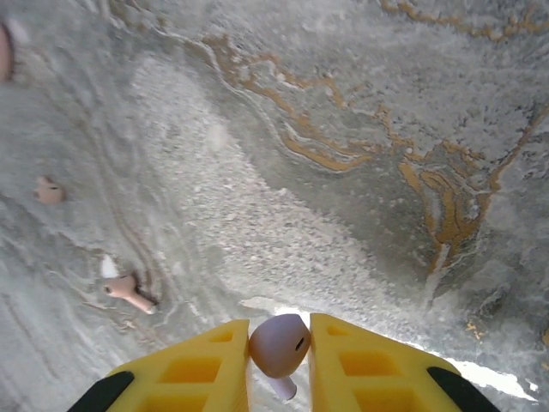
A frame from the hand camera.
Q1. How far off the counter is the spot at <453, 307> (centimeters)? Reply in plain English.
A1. Its height is 0.0 centimeters.

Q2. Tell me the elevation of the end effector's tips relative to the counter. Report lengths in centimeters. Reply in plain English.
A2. I'd estimate 3.7 centimeters.

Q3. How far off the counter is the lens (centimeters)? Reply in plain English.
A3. It's 10.8 centimeters up.

